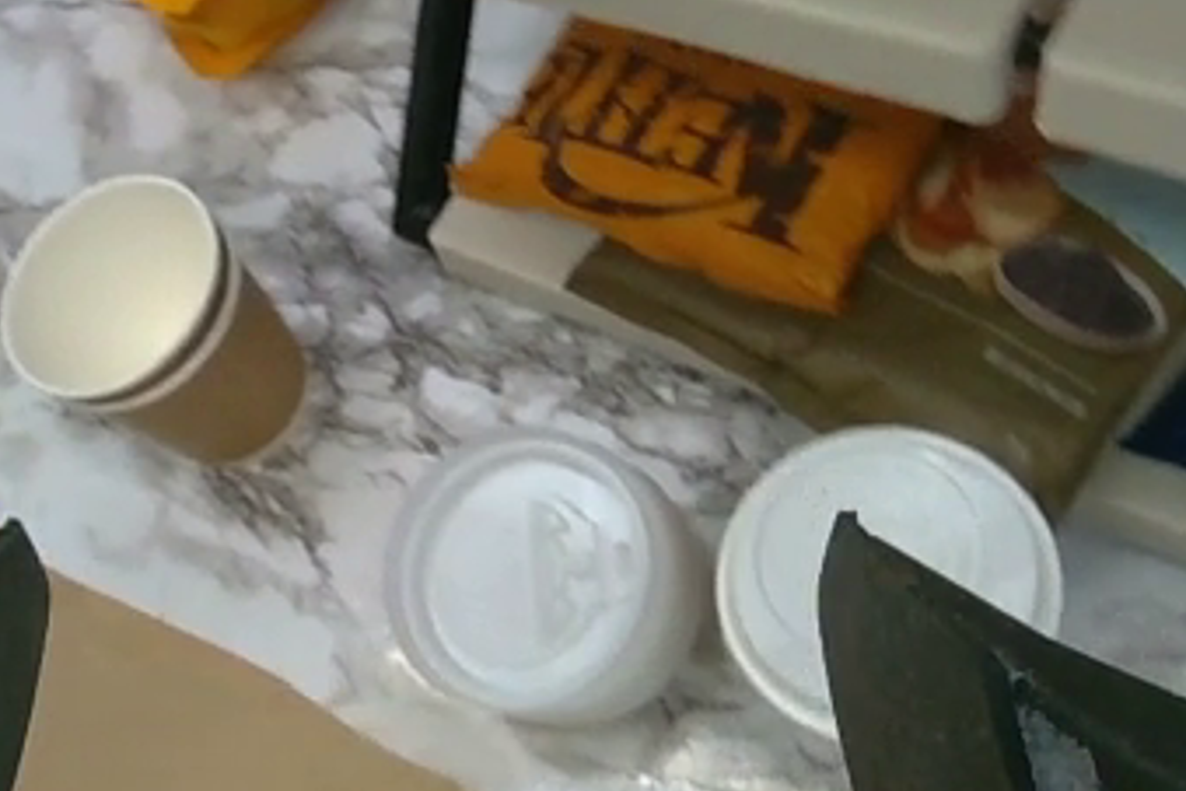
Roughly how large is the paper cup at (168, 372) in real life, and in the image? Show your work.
Physical size ≈ 11.6 cm
Edge pixels: (59, 212), (231, 464)
Apparent size = sqrt((231 - 59)^2 + (464 - 212)^2) = 305 px
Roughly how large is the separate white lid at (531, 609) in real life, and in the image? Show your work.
Physical size ≈ 9.1 cm
Edge pixels: (531, 435), (531, 715)
Apparent size = 715 - 435 = 280 px
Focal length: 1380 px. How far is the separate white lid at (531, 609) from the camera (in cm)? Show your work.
Depth = focal length * physical size / apparent size = 1380 * 9.1 / 280 = 44.9 cm
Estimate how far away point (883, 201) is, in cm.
44.3
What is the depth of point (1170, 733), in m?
0.090
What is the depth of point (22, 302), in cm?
49.5
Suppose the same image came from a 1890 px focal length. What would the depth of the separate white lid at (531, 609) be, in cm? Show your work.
Depth = focal length * physical size / apparent size = 1890 * 9.1 / 280 = 61.4 cm
